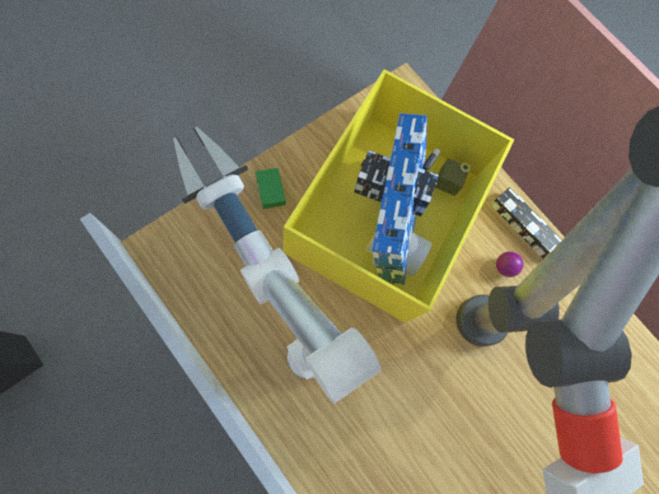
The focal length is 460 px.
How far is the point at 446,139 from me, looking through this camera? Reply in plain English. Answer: Looks like 1.03 m.
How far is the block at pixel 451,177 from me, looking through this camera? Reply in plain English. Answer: Looks like 1.02 m.
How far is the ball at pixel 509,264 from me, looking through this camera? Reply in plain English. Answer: Looks like 0.98 m.
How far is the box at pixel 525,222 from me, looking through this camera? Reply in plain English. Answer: Looks like 1.03 m.
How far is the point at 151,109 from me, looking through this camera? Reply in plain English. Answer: Looks like 1.73 m.
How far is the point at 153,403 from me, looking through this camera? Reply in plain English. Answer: Looks like 1.45 m.
